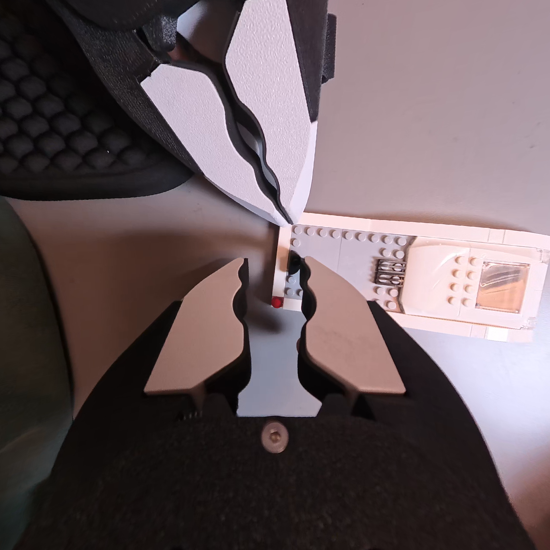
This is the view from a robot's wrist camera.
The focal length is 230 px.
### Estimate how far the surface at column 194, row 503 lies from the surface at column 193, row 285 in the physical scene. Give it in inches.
~5.3 inches.

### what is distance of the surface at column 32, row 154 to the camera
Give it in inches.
~5.8 inches.

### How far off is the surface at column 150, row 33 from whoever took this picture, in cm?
~8.3 centimetres.

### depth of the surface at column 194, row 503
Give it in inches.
~1.6 inches.

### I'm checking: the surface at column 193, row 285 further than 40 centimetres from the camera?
No.

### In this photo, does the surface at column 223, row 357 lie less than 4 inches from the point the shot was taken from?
Yes.

